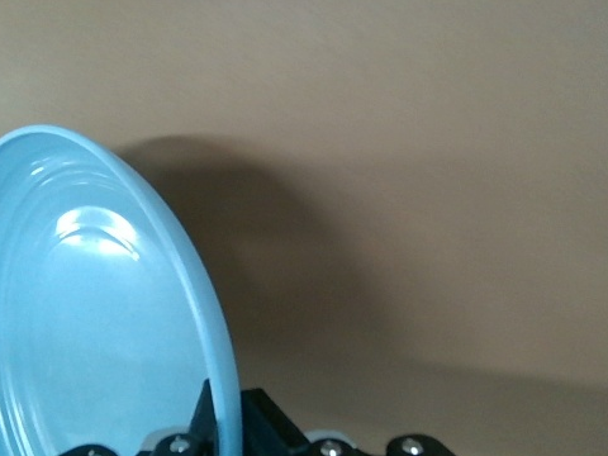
(1) Which has the lower depth value, the spot at <535, 232> or the spot at <407, 380>?
Solution: The spot at <535, 232>.
(2) Give the depth of the spot at <432, 189> relative to the camera.
Solution: 16.5 centimeters.
(3) Which of the two, the spot at <199, 442> or the spot at <488, 76>, is further from the camera?
Solution: The spot at <488, 76>.
